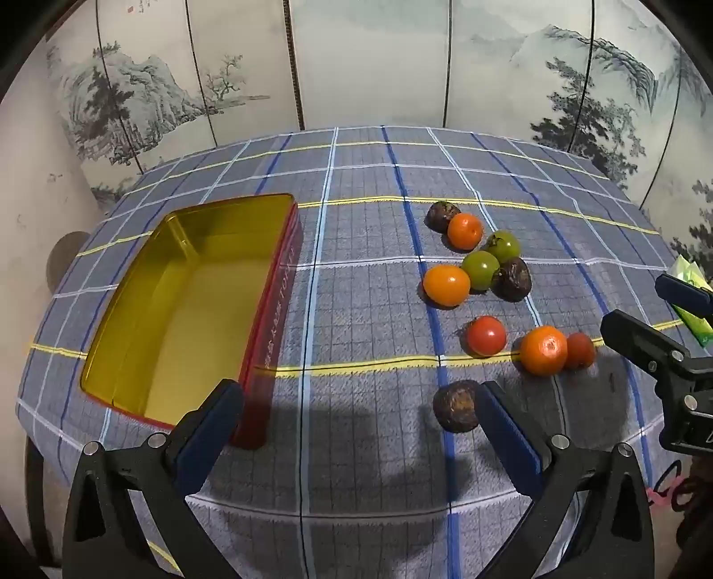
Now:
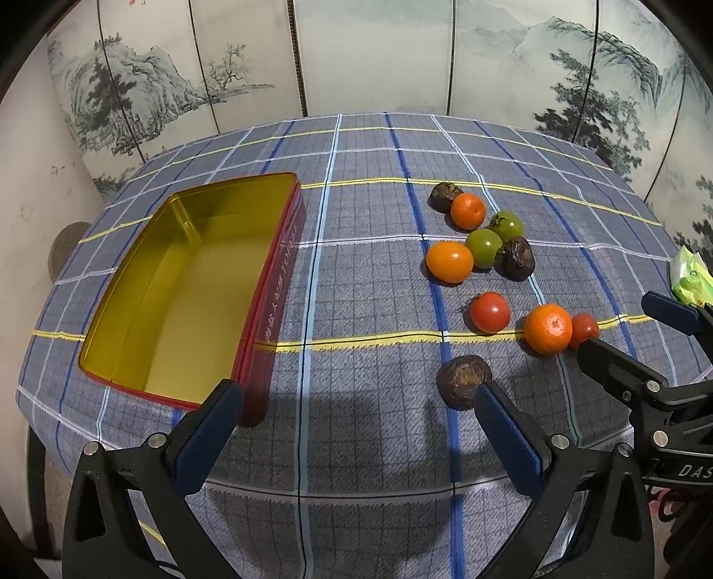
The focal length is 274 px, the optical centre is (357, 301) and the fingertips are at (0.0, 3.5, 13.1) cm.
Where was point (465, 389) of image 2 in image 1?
[461, 414]
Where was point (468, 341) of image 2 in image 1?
[464, 364]
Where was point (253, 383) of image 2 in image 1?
[254, 407]
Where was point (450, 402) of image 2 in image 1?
[446, 426]
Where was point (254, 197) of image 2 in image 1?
[251, 217]
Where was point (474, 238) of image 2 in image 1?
[471, 260]
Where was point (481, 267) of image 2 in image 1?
[478, 288]
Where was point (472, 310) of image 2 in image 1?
[469, 334]
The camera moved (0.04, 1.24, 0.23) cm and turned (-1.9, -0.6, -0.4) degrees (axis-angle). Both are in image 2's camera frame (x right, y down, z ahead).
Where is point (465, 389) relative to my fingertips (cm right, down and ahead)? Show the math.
Same point in image 1: (461, 414)
Lens distortion: too large to triangulate
Estimated depth ≈ 15.4 cm
Right of the camera ≈ 6.7 cm
Down from the camera ≈ 5.5 cm
From the fingertips = (right, down, depth) - fingertips = (6.7, 5.5, 15.4) - (0.0, 3.5, 13.1) = (6.7, 2.0, 2.3) cm
Is that point where the fingertips would close? no
